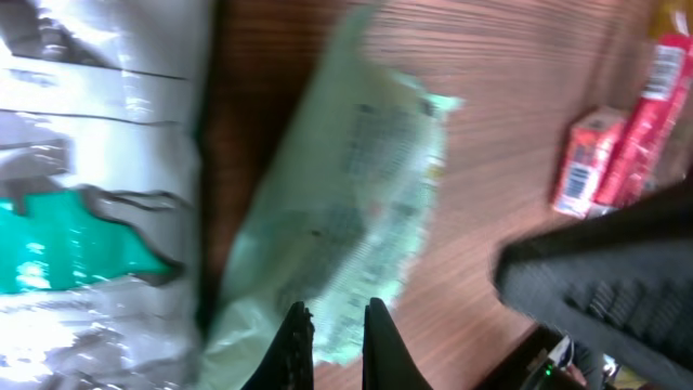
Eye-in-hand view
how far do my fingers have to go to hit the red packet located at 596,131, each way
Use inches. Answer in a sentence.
I'd say 6.9 inches right, 0.2 inches up and 6.7 inches forward.
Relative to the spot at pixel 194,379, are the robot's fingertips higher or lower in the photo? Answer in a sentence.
The robot's fingertips are higher in the photo.
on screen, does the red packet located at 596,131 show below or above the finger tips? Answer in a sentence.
The red packet located at 596,131 appears above the finger tips in the frame.
